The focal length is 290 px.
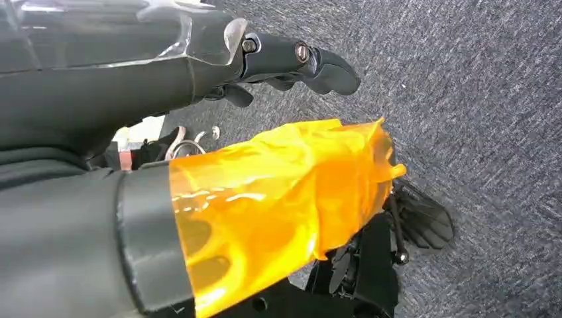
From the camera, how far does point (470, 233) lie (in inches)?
13.89

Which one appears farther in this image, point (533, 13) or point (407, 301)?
point (407, 301)

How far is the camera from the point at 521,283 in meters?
0.326

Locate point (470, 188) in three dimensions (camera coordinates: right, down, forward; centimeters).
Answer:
(23.0, 3.5, 35.0)

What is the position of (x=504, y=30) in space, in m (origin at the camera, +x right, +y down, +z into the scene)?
(0.244, -0.145, 0.312)

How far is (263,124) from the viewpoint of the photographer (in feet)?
1.782

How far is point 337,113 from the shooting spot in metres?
0.448

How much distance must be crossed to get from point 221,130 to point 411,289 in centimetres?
46.5

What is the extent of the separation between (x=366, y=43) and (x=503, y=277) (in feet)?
1.139

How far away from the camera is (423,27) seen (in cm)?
35.9

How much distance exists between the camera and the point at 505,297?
335 millimetres

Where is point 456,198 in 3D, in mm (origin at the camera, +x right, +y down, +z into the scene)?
(218, 48, 360)

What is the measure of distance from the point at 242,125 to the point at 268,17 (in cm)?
20.6

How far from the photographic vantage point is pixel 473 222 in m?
0.351

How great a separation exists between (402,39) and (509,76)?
132mm

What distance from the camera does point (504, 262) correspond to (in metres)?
0.334

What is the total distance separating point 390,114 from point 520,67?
0.486 ft

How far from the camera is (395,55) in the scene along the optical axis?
383 mm

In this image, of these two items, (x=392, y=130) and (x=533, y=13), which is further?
(x=392, y=130)
